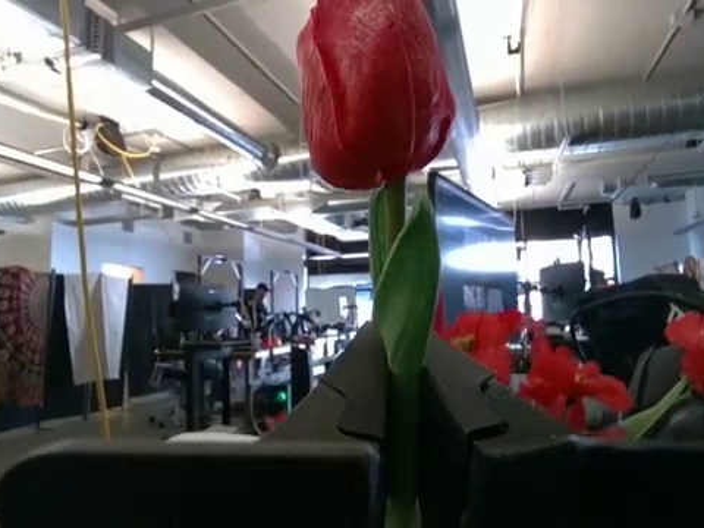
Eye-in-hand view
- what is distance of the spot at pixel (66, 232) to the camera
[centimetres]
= 526.4
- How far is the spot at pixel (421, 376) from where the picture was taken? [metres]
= 0.081
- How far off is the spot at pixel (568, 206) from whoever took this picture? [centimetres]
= 532.0
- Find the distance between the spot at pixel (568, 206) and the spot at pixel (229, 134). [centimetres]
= 372.1
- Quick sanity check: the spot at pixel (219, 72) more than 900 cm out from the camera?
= no
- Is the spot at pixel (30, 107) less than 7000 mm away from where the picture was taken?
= yes
